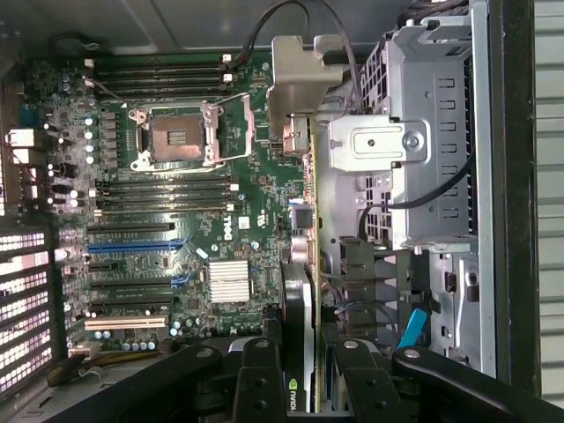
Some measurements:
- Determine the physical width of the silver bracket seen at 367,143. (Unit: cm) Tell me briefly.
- The physical width of the silver bracket seen at 367,143 comes out to 4.8 centimetres.
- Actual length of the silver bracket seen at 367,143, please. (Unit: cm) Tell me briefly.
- In real life, the silver bracket seen at 367,143 is about 8.3 centimetres long.
